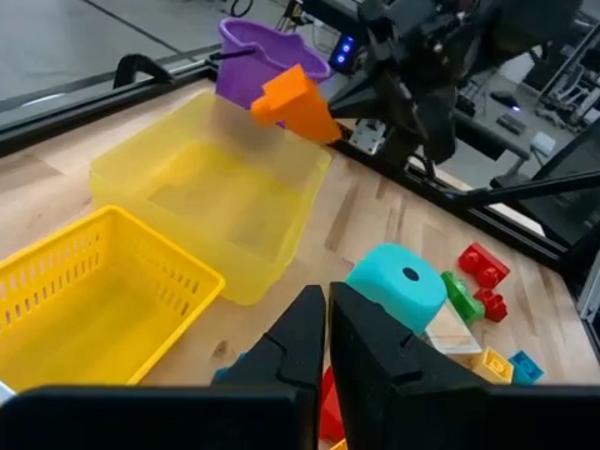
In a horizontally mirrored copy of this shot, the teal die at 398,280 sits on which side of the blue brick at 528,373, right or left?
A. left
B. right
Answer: B
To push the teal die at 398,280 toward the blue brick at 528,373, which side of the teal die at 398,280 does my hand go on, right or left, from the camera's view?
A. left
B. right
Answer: A
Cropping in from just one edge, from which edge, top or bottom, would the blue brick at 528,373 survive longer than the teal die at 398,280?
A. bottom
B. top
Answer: B
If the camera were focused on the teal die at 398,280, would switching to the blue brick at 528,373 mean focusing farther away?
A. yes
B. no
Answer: A
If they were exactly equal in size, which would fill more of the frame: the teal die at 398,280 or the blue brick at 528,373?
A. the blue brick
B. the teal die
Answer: B
